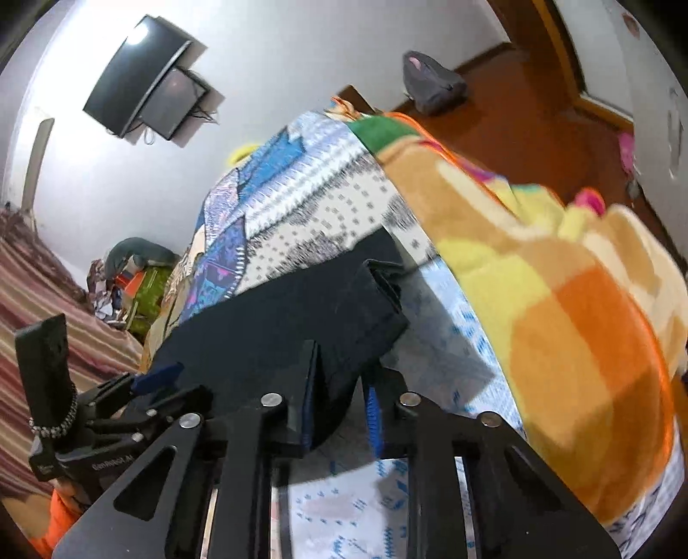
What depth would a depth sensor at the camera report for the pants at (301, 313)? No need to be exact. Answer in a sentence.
It's roughly 204 millimetres from the lens.
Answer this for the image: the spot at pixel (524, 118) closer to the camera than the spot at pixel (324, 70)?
Yes.
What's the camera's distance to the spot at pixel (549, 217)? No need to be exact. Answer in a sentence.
That's 168 millimetres.
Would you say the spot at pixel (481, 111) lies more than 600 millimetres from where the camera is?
Yes.
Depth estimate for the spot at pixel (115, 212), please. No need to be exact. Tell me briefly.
Roughly 1394 millimetres.
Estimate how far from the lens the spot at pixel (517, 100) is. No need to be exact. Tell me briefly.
868 millimetres or so.
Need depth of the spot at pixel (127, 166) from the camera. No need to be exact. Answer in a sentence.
The depth is 1228 millimetres.
